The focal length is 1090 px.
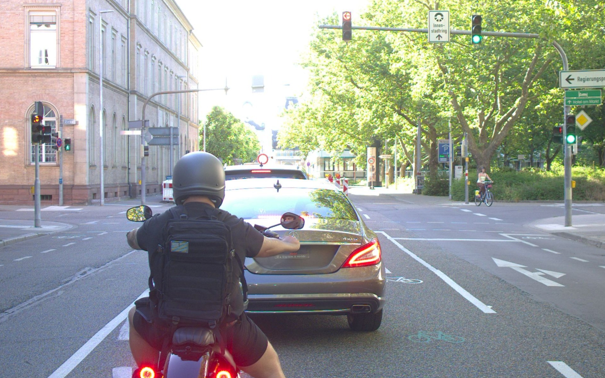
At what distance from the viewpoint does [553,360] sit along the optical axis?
8904 millimetres

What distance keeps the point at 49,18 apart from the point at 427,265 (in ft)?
113

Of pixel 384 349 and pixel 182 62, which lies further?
pixel 182 62

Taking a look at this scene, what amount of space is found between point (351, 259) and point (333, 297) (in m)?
0.37

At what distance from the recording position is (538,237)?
86.7 feet

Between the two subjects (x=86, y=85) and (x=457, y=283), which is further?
(x=86, y=85)

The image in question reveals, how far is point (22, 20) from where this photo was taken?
48.3m

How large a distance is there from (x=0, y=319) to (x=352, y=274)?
4337 millimetres

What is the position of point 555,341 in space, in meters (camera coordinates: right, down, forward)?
(2.30, 1.38, 9.91)

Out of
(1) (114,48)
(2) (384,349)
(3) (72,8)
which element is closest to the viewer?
(2) (384,349)

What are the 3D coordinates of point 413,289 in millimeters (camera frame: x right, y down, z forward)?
(1429, 1291, 14098)

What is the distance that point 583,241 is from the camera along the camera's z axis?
25.5 meters

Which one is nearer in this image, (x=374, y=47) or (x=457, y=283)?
(x=457, y=283)

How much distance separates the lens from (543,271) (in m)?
17.3

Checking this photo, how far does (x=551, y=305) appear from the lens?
1270 centimetres

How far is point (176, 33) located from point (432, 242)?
54.9 m

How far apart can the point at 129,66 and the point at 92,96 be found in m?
9.81

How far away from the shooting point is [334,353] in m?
9.21

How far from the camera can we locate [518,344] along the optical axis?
9746 millimetres

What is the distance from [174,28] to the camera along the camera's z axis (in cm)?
7614

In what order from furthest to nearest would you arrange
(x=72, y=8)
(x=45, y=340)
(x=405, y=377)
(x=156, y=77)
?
(x=156, y=77), (x=72, y=8), (x=45, y=340), (x=405, y=377)

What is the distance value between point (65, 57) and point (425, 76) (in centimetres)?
1925

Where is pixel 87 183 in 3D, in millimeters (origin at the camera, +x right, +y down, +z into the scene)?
(-9543, -255, 48328)
